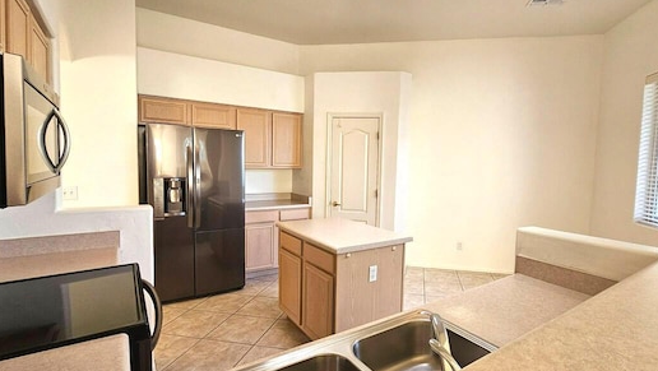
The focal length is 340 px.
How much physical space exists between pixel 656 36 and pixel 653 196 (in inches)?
55.9

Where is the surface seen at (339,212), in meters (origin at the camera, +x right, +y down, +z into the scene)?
(0.16, 0.34, 4.29)

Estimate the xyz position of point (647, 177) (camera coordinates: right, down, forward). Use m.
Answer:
(2.94, -0.07, 2.85)

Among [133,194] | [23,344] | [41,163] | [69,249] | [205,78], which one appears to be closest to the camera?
[23,344]

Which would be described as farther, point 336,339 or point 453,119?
point 453,119

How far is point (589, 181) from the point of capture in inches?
144

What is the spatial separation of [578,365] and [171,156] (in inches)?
131

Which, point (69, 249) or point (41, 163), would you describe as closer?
point (41, 163)

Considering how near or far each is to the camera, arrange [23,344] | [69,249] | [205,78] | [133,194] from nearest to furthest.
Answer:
[23,344] < [69,249] < [133,194] < [205,78]

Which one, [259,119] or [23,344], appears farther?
[259,119]

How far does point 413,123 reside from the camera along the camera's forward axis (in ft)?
14.1

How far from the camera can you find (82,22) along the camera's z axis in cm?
283

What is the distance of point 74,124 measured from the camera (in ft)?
9.35

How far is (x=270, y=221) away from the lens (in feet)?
13.1

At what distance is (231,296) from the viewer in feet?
11.6

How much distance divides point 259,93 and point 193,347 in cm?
276

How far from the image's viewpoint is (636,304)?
63 cm

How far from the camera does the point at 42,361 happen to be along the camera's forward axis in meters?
0.96

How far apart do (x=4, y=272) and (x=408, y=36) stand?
4.10 meters

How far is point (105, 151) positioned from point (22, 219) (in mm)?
1160

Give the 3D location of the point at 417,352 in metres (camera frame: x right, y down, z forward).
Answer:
(0.33, 0.62, 1.22)

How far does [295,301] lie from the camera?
8.79 feet

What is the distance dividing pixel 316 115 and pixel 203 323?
2.55 meters
